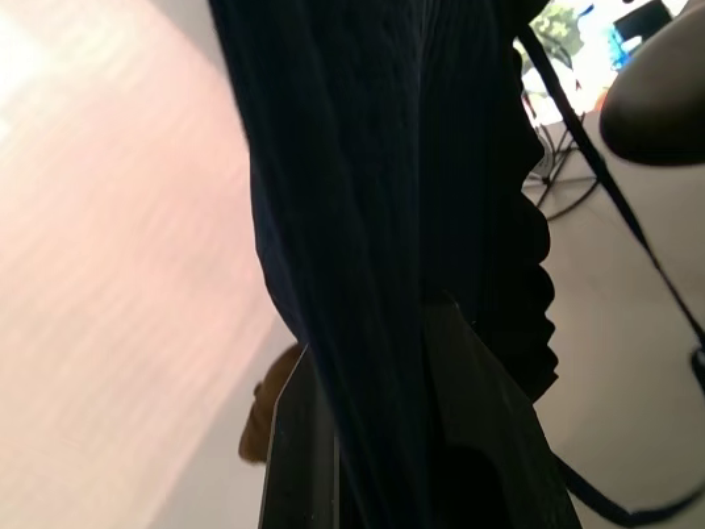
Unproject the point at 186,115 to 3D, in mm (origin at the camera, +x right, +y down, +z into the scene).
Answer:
(-215, -193, 655)

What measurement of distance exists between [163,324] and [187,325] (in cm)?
3.0

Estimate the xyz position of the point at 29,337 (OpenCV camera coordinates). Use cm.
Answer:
(-34.7, 7.9, 54.3)

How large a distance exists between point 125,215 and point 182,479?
33.6 centimetres

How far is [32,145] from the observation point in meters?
0.553

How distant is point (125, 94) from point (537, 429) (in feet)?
2.170

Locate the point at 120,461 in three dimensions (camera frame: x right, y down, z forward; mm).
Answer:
(-266, 226, 588)

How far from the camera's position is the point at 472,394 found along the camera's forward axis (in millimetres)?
71

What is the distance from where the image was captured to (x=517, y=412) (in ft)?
0.230

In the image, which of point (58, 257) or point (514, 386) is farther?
point (58, 257)

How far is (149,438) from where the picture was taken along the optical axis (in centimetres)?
60.8

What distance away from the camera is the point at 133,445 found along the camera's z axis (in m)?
0.598

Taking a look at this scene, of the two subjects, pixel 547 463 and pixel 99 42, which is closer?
pixel 547 463

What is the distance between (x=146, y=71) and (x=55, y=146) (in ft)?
0.481

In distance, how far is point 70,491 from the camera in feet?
1.824

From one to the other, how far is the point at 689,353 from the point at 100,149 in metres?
0.605

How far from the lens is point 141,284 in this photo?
615 mm

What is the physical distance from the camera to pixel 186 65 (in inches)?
25.86

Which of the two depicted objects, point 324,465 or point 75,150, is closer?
point 324,465

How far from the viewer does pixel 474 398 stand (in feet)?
0.230

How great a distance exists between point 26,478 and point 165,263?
0.271 meters
